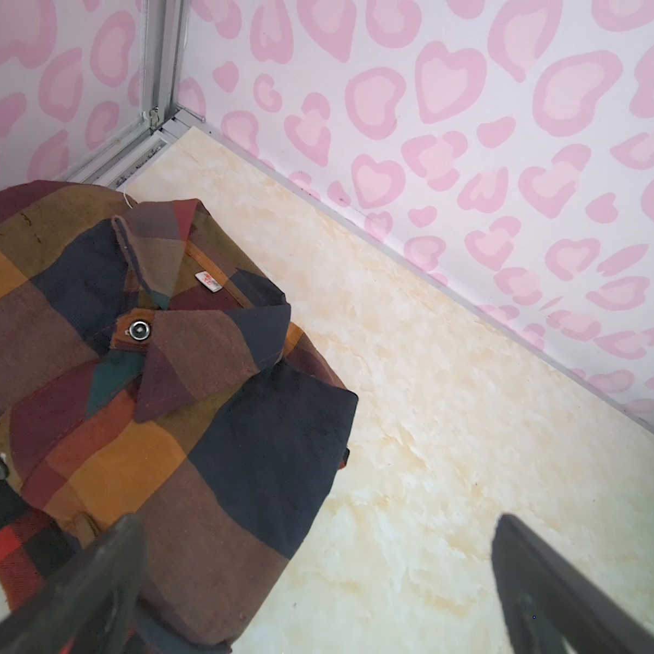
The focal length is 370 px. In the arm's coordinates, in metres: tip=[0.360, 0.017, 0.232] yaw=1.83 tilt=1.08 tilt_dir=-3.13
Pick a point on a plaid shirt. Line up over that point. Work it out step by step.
Plaid shirt: at (145, 368)
Spot straight below the gripper: (208, 557)
Gap right in the picture ≈ -0.053 m
Gap up in the picture ≈ 0.086 m
Picture right, in the arm's axes = (cos(yaw), sin(yaw)) = (cos(1.83), sin(1.83)) = (-0.256, 0.967)
Picture up, in the arm's axes = (-sin(yaw), cos(yaw)) = (-0.967, -0.256)
Move = gap right * picture right + gap up * picture up = -0.053 * (-0.256, 0.967) + 0.086 * (-0.967, -0.256) = (-0.070, -0.073) m
Target = tip + move = (0.360, 0.017) + (-0.070, -0.073) = (0.290, -0.056) m
Distance to move = sqrt((-0.070)^2 + (-0.073)^2) = 0.101 m
Lined up to begin with (within 0.02 m)? 0.101 >= 0.02, so no
